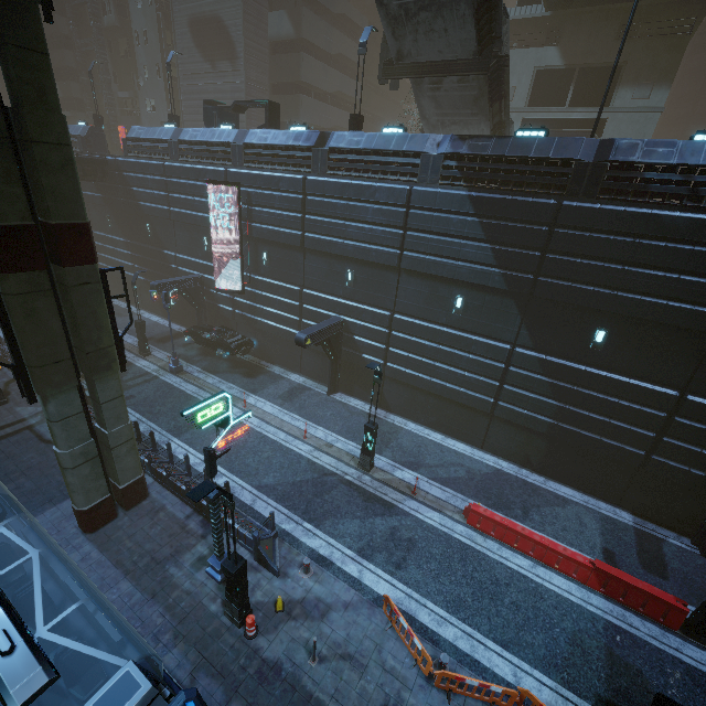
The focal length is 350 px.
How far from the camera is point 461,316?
54.5ft

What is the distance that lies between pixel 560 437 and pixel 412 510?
7.52 m

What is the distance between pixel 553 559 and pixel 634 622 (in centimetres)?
260

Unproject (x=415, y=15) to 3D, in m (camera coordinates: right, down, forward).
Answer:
(2.65, -14.34, 15.02)

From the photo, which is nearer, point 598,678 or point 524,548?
point 598,678

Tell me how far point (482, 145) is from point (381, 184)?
4.51 metres

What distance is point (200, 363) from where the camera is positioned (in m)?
23.8

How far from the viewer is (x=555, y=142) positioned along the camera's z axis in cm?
1330

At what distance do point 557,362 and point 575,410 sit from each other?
90.1 inches

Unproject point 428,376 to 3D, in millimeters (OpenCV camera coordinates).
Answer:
(3950, 1240, 18453)

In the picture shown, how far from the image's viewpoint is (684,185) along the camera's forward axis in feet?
38.6

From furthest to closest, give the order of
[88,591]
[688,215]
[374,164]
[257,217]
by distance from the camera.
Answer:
[257,217], [374,164], [688,215], [88,591]

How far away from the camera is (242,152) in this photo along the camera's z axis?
20516 mm

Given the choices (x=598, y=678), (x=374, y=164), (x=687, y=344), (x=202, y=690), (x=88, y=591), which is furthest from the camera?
(x=374, y=164)

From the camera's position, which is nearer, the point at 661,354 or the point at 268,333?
the point at 661,354

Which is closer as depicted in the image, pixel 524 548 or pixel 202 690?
pixel 202 690

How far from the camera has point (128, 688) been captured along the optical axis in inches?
205

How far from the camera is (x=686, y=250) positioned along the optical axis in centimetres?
1172

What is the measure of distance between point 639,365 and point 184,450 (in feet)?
63.8

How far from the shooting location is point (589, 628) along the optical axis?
11.0m

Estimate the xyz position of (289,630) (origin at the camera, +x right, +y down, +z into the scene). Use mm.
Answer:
(-1839, 8044, 10234)

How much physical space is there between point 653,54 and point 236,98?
32.0 metres

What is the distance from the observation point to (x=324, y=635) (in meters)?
10.2
